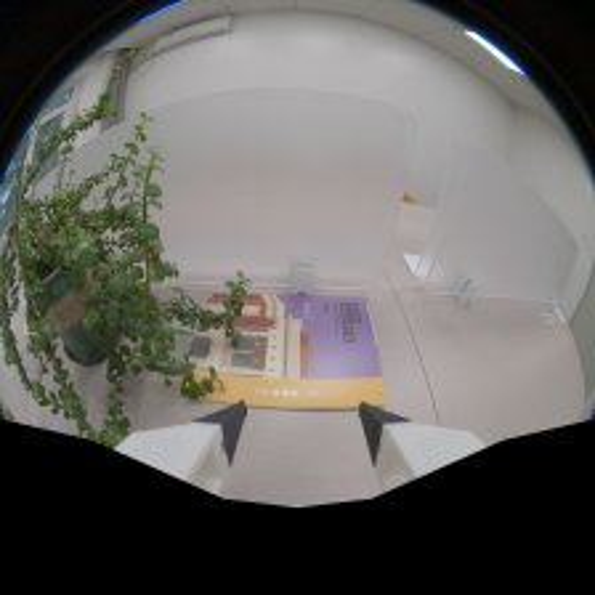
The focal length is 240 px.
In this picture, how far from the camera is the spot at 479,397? 24.8cm
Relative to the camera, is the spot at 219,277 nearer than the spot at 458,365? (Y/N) N
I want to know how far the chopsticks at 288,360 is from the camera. Not in this picture
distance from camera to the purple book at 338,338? 31.5cm
